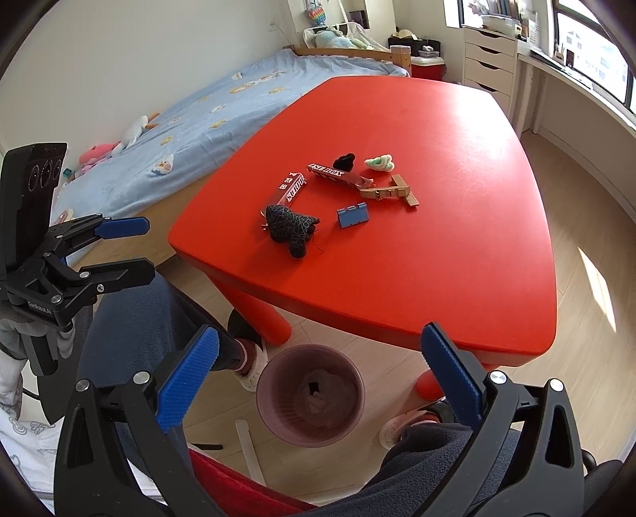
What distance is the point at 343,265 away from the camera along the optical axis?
9.26 inches

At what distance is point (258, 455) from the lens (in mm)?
494

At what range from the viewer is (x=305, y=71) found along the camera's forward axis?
3.274 ft

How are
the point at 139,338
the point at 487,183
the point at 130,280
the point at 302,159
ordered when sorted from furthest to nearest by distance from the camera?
the point at 302,159 > the point at 487,183 > the point at 139,338 > the point at 130,280

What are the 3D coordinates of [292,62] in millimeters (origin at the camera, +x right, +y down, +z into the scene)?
(-163, -1246, 1193)

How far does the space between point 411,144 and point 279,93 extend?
2.459 feet

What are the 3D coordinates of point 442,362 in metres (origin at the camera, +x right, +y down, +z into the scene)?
(0.051, 0.043, 0.085)

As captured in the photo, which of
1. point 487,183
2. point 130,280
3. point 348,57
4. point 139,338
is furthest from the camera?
point 348,57

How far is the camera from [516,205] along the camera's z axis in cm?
23.1

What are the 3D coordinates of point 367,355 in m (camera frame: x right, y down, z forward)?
(0.133, 0.264, 0.617)

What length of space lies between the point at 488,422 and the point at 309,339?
66.2 cm

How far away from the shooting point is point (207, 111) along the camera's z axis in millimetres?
934

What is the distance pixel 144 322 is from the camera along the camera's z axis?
0.771ft

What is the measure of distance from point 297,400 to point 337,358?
0.682ft

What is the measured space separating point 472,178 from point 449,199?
0.065 meters

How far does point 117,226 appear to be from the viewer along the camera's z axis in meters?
0.175

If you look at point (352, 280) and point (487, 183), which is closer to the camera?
point (352, 280)

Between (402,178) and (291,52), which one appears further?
(291,52)

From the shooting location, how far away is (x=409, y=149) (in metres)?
0.328

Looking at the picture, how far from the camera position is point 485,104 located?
1.325 feet

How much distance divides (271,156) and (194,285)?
27.27 inches

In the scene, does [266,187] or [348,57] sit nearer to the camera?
[266,187]

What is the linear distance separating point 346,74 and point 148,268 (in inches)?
40.46

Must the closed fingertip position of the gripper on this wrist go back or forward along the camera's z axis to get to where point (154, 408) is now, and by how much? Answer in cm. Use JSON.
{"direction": "back", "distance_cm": 7.4}

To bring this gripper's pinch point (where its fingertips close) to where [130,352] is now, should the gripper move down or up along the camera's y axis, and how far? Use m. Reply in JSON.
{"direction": "down", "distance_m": 0.071}

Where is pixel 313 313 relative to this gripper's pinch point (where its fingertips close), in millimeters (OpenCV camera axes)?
(-6, 18, 104)

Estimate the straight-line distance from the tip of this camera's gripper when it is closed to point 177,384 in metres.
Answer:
0.080
